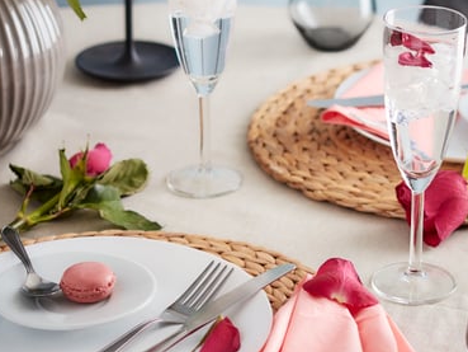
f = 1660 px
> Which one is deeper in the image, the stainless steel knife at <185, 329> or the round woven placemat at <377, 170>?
round woven placemat
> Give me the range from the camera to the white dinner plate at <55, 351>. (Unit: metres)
1.148
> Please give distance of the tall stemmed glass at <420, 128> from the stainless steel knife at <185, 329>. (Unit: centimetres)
22.8
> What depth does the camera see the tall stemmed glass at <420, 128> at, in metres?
1.216
